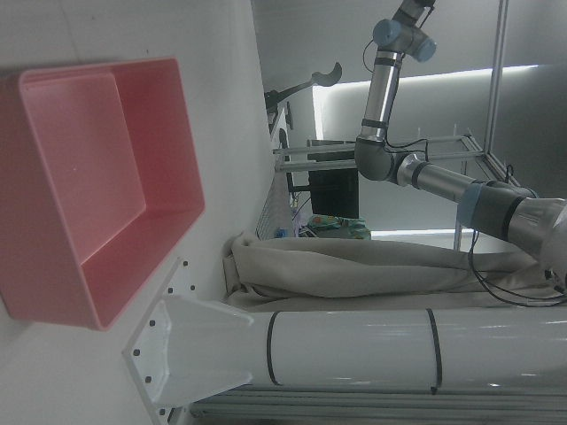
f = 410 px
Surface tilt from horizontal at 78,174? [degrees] about 1 degree
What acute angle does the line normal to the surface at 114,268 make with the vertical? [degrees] about 89 degrees
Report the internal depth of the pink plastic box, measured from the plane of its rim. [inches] about 3.8 in
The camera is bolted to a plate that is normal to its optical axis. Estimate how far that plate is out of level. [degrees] about 81 degrees
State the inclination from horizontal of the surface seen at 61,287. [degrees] about 86 degrees
